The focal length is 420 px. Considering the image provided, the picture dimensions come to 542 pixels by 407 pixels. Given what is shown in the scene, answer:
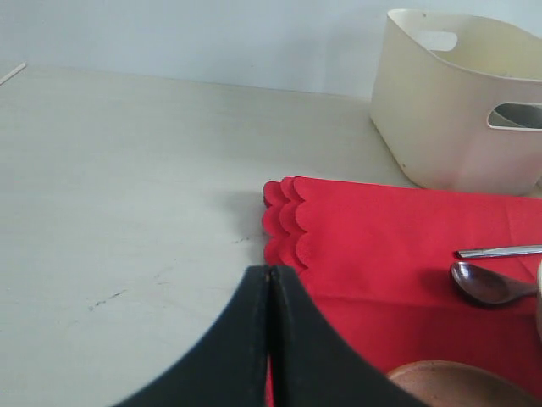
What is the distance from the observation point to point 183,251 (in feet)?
1.200

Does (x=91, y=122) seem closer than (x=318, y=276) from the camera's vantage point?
No

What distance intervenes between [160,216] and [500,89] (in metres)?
0.336

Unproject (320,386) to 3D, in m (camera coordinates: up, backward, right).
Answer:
(-0.030, -0.064, 0.008)

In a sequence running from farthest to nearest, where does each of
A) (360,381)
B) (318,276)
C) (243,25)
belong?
(243,25)
(318,276)
(360,381)

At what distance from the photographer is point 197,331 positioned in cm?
30.3

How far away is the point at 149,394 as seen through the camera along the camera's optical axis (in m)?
0.060

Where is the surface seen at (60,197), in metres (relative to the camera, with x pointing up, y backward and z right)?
(-0.013, -0.410, -0.203)

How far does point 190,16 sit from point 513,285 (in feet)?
1.737

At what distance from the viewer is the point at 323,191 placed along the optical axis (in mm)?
408

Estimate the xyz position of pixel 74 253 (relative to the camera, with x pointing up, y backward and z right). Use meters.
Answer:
(-0.058, -0.353, -0.163)

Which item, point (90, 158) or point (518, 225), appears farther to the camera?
point (90, 158)

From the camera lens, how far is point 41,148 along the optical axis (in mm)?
476

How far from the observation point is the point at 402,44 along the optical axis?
1.593 feet

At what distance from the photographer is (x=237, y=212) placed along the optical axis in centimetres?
41.7

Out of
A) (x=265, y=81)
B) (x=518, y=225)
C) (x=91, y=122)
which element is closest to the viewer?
(x=518, y=225)

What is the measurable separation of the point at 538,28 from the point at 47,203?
0.685 metres

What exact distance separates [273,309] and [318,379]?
0.102 ft

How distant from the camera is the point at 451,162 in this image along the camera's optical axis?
44.1 centimetres

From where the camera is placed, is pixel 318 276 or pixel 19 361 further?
pixel 318 276

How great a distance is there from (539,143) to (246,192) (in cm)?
30.2

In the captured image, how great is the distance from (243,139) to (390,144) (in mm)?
187

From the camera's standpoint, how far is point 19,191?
412 mm
